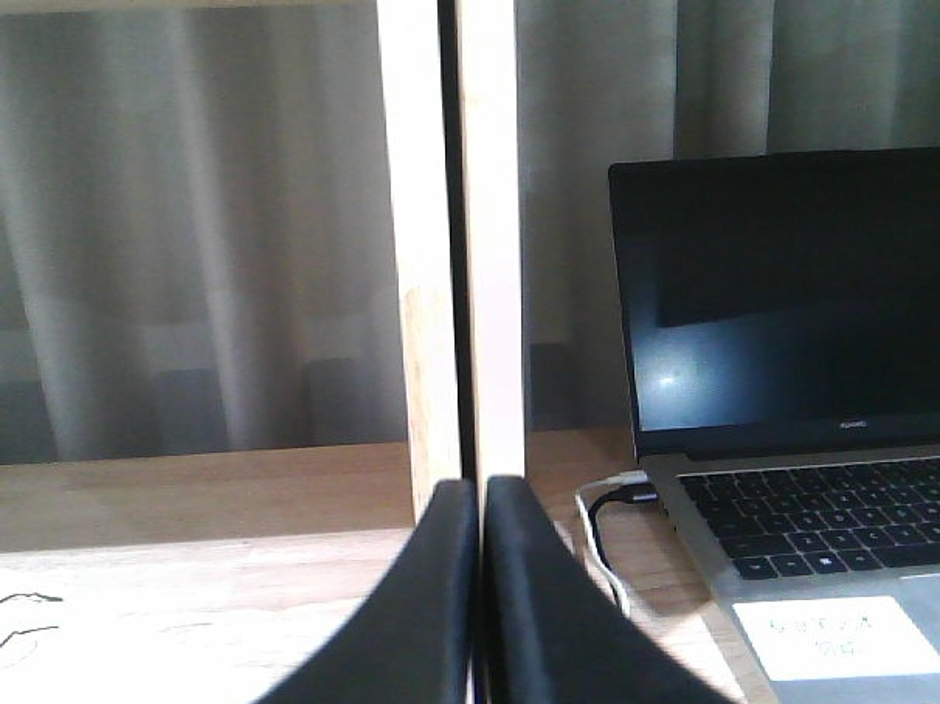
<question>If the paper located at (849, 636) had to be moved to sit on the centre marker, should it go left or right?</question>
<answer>left</answer>
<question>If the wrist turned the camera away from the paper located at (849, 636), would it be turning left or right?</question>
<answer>left</answer>
